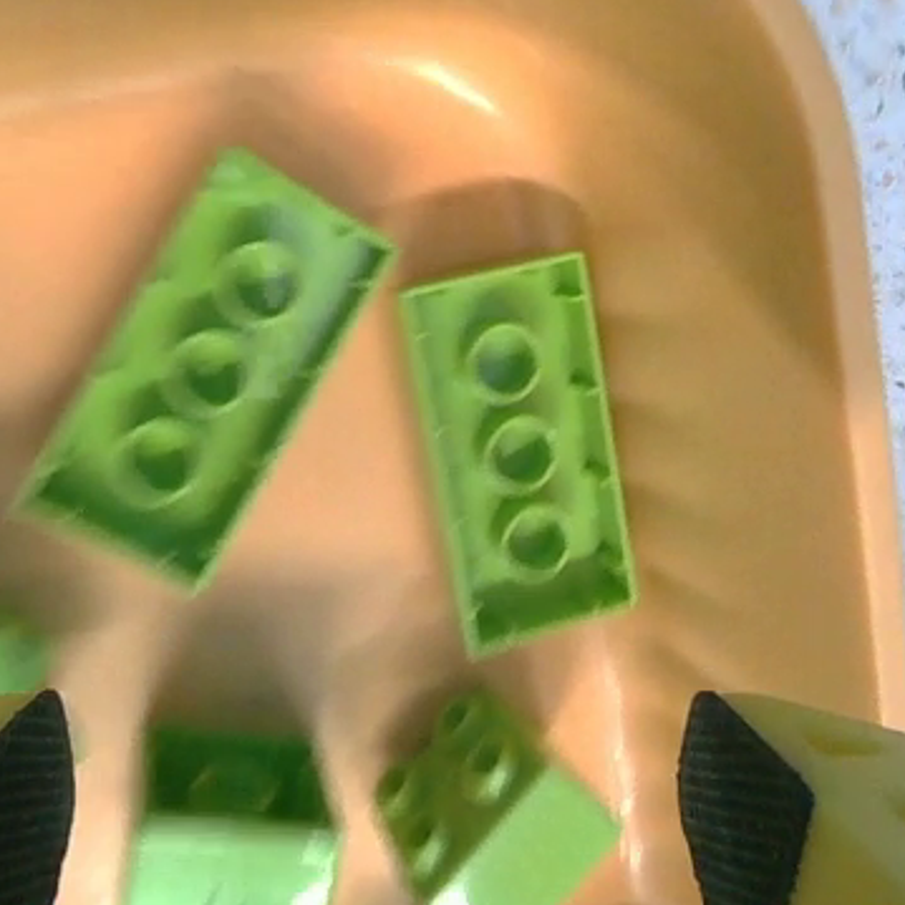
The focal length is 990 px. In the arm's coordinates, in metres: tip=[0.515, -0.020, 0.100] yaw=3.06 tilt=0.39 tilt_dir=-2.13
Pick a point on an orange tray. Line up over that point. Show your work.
Orange tray: pixel (812, 142)
Spot straight below the gripper: (286, 525)
Offset right in the image ≈ 0.057 m
Offset up in the image ≈ 0.060 m
Image right, in the arm's axes = (cos(yaw), sin(yaw)) = (cos(3.06), sin(3.06)) = (-0.997, 0.082)
Image up, in the arm's axes = (-sin(yaw), cos(yaw)) = (-0.082, -0.997)
Move = offset right × image right + offset up × image up = 0.057 × (-0.997, 0.082) + 0.060 × (-0.082, -0.997) = (-0.062, -0.055) m
Goal = tip + move = (0.515, -0.020) + (-0.062, -0.055) = (0.453, -0.075) m
Length of the move = √((-0.062)² + (-0.055)²) = 0.083 m
Lined up before moving (within 0.02 m)? 0.083 ≥ 0.02, so no
